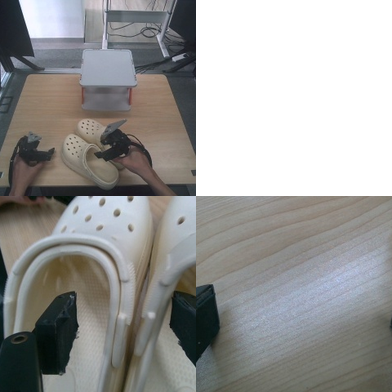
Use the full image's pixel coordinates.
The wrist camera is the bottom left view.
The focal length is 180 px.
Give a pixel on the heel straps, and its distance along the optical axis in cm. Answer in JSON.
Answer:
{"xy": [71, 248], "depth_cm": 11.7}

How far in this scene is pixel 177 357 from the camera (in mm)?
161

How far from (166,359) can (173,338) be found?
21 mm

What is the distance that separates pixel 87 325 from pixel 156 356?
0.077 meters

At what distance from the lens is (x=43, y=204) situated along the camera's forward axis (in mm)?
278

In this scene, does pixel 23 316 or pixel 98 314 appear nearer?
pixel 23 316

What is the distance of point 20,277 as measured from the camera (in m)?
0.131

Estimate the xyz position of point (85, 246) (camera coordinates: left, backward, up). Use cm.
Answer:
(0.8, -11.6, 3.1)

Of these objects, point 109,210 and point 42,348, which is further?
point 109,210

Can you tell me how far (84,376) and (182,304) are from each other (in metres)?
0.130

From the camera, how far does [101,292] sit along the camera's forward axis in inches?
7.50

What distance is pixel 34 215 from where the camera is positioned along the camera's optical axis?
27.5 centimetres

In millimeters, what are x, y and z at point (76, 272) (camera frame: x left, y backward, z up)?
(23, -194, 23)

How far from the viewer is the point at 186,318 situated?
84 mm

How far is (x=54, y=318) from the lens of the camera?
0.075 m

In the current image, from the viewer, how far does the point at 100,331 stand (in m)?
0.186

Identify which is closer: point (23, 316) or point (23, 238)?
point (23, 316)

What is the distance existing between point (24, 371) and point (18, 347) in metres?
0.012
